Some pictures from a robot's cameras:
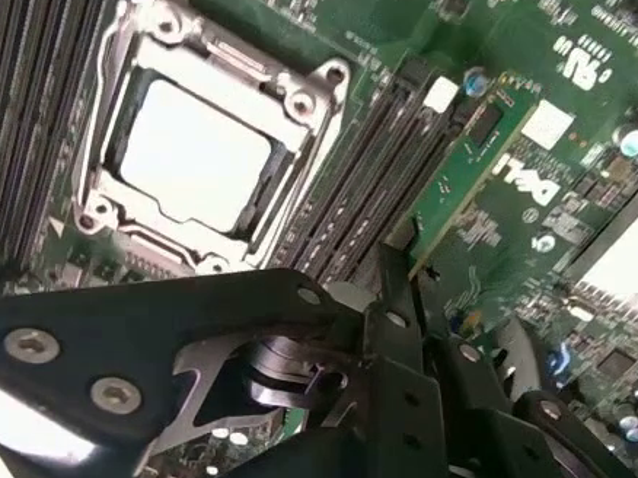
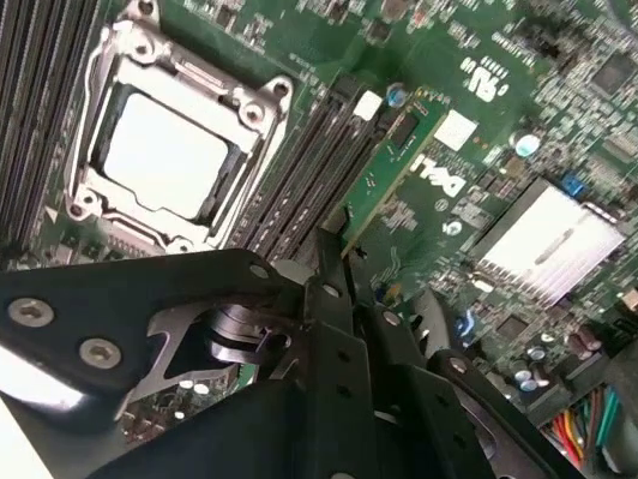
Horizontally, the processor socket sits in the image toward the left.
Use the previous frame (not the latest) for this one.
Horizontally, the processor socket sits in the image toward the left.
